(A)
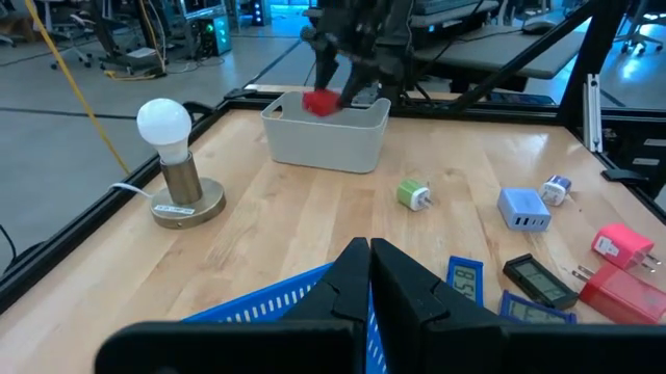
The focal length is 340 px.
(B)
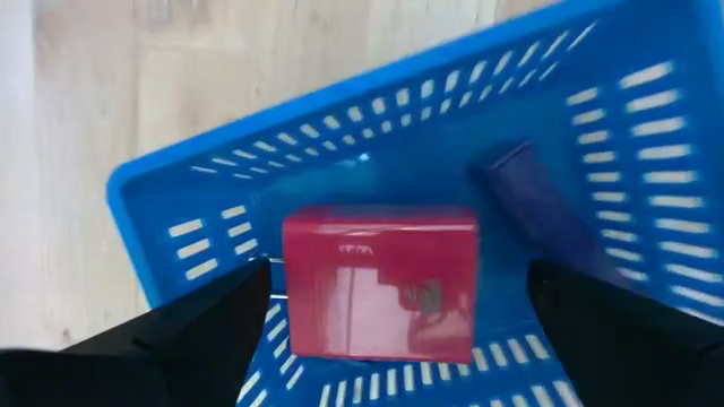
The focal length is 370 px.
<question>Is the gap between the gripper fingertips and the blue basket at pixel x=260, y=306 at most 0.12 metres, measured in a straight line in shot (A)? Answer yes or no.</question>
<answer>No</answer>
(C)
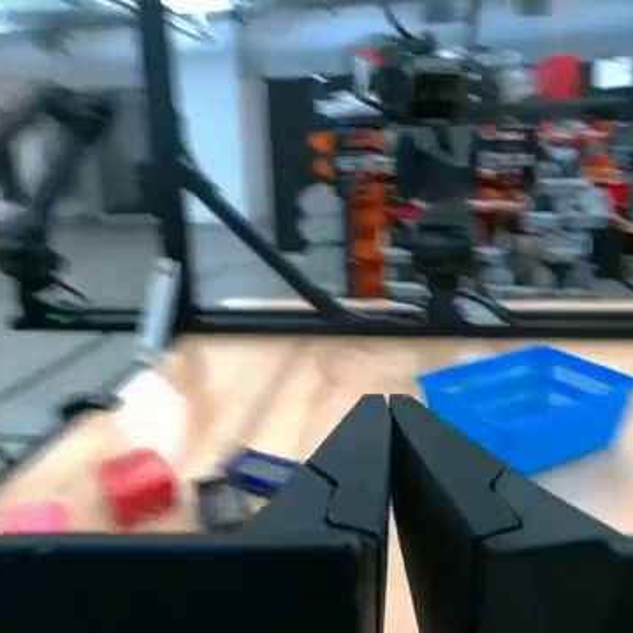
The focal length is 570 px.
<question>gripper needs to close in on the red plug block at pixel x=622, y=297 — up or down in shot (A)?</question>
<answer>down</answer>
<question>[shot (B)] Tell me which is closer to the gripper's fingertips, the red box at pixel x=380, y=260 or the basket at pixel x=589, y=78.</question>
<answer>red box</answer>
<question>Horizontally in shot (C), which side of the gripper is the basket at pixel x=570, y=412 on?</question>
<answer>right</answer>
